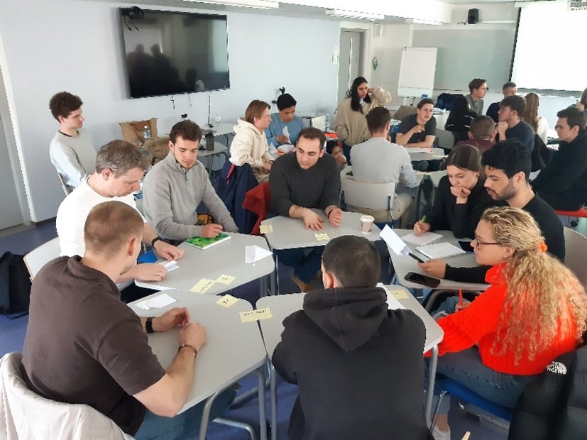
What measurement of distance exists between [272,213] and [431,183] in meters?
1.92

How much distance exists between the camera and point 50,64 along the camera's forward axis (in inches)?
197

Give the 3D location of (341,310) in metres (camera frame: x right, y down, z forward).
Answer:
(0.14, 0.27, 1.34)

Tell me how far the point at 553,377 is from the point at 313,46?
28.0 ft

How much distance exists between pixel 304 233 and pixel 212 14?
5.06 m

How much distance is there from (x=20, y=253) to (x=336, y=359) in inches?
168

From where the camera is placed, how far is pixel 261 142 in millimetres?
4551

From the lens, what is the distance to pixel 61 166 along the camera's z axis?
4457mm

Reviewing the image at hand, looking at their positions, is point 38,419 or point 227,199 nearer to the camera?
point 38,419

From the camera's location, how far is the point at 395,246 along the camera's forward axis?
8.89ft

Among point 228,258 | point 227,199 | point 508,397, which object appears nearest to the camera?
point 508,397

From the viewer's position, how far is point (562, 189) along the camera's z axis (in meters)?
4.29

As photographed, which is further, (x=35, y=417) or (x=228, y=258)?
(x=228, y=258)

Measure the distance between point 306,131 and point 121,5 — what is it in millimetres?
3779

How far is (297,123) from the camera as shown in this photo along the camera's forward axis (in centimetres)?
622

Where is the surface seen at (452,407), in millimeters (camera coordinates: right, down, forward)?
(919, 1086, 2607)

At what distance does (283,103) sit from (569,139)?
3.19m

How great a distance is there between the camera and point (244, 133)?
4406mm

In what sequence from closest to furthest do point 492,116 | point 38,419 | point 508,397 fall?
point 38,419, point 508,397, point 492,116

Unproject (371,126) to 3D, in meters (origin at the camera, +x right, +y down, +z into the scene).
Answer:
(0.74, -0.88, 4.27)

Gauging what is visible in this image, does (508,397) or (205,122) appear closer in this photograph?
(508,397)

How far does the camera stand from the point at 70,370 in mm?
1401

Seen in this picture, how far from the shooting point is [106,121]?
226 inches
